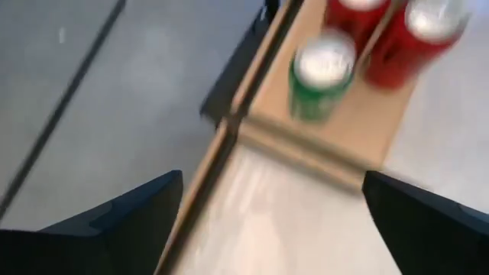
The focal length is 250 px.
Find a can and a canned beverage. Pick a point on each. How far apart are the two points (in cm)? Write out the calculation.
Can: pixel (426, 26), depth ≈ 22.3 cm
Canned beverage: pixel (323, 61), depth ≈ 22.0 cm
Gap in the image plane ≈ 10.1 cm
Depth gap = 22.3 − 22.0 = 0.3 cm
Total distance = √(gap in the image plane² + depth gap²) = √(10.1² + 0.3²) = 10.1 cm
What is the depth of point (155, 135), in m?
1.315
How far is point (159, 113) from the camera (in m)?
1.337
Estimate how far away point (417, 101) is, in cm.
36.9
